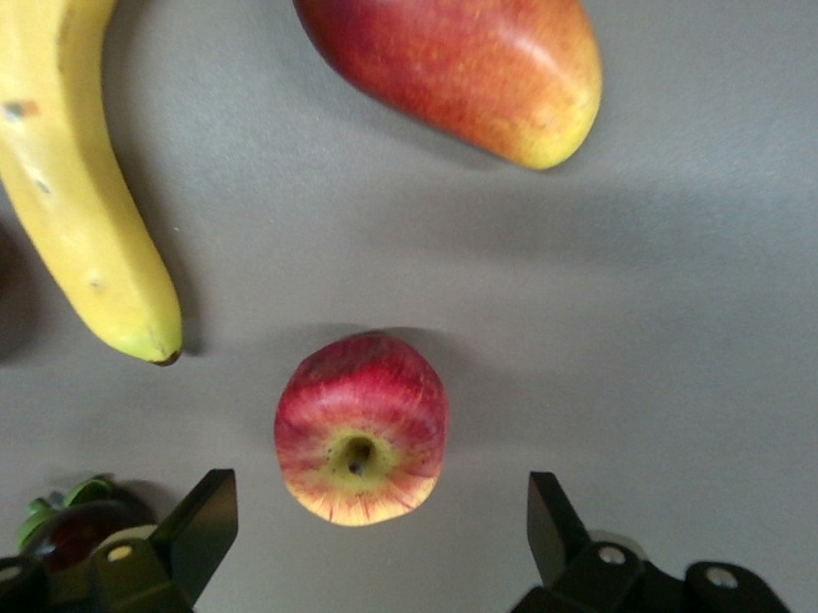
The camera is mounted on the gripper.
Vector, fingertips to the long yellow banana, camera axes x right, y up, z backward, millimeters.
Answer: [-118, 112, -15]
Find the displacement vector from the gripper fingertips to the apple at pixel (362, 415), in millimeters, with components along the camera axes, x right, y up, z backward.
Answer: [-8, 26, -11]
